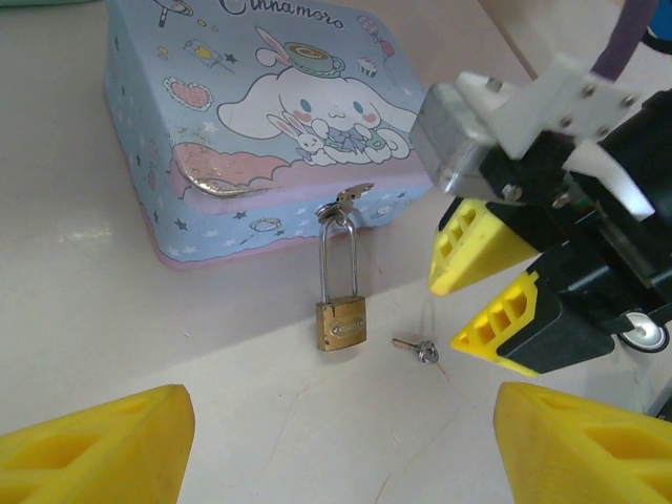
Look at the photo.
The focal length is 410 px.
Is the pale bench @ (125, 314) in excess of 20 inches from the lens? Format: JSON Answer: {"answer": false}
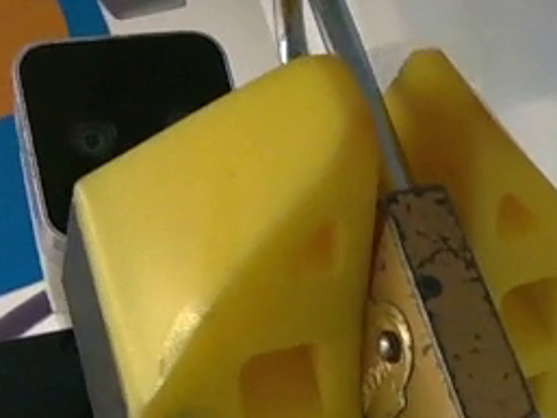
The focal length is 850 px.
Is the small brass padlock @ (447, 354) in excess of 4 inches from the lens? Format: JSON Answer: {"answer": false}
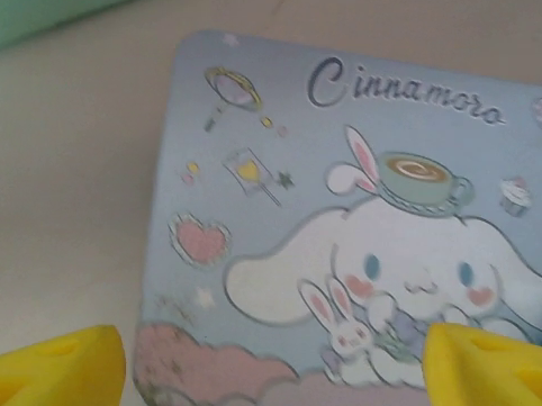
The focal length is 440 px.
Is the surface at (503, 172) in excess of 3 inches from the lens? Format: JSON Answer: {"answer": true}
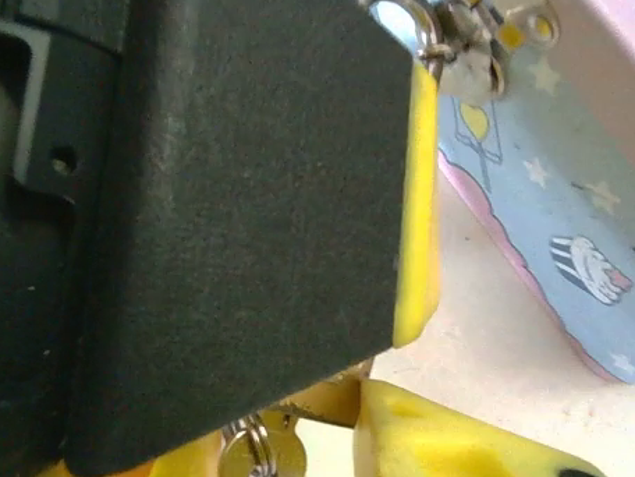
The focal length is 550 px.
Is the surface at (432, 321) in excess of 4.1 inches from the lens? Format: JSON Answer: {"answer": true}
